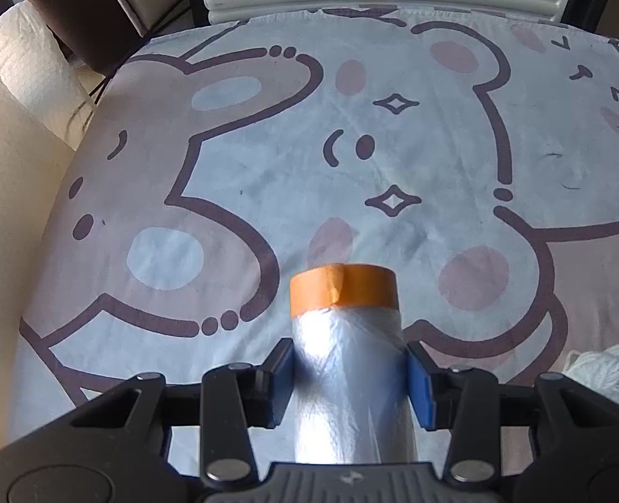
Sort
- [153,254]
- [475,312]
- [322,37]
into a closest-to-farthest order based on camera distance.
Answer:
1. [475,312]
2. [153,254]
3. [322,37]

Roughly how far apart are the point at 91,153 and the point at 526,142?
390 mm

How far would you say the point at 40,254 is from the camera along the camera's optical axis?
0.316m

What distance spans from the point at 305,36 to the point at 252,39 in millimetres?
55

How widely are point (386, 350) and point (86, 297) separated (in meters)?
0.246

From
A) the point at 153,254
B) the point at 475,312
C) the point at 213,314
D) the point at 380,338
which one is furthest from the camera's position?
the point at 153,254

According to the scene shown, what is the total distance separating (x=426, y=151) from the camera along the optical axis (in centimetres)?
29.9

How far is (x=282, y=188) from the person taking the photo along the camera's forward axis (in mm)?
297

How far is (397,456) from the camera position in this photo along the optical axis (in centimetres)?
11.6

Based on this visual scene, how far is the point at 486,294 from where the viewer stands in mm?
243

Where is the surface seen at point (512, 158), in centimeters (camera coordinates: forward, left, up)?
(28.9, -15.6, 7.3)

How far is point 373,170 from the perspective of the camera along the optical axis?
11.61 inches

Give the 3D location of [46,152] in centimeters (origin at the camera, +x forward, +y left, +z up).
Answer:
(36.0, 27.5, 10.2)

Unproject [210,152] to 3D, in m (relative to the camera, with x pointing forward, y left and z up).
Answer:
(0.323, 0.081, 0.079)

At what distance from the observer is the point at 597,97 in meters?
0.319

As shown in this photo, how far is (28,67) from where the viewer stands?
31.9cm

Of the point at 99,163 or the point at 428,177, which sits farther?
the point at 99,163

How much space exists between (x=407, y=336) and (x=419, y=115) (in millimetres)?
184

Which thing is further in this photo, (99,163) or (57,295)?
(99,163)

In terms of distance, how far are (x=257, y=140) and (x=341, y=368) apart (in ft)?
0.783

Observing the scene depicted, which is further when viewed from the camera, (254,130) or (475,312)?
(254,130)

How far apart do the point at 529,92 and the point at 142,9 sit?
0.429 m

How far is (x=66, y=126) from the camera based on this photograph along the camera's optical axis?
40.7 cm
